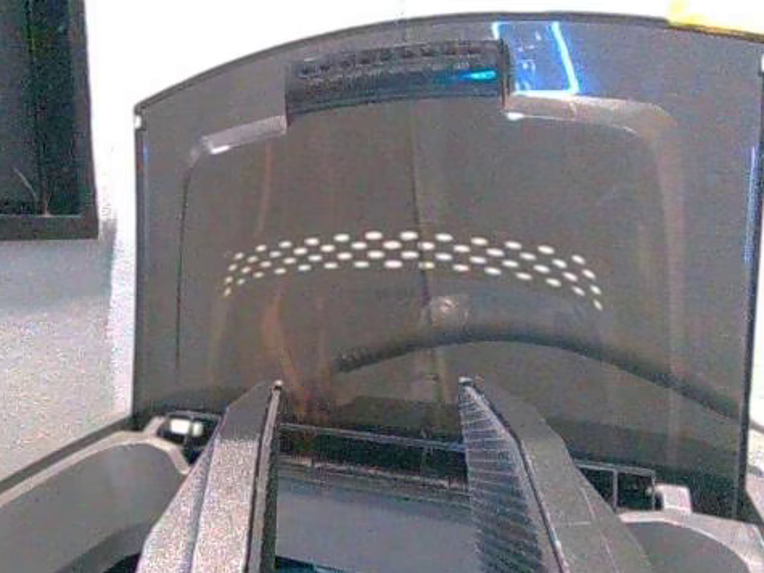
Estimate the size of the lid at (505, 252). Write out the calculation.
True span ≈ 40.6 cm
Edges: (138, 225), (754, 271)
Apparent span = √((754 - 138)² + (271 - 225)²) = 618 px
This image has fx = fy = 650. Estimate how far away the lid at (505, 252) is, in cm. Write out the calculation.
Depth = focal length · true span / apparent span = 650 · 40.6 / 618 = 42.7 cm
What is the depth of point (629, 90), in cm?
36.2
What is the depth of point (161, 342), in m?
0.509
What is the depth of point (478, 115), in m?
0.394
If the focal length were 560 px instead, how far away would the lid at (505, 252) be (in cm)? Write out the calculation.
Depth = focal length · true span / apparent span = 560 · 40.6 / 618 = 36.8 cm
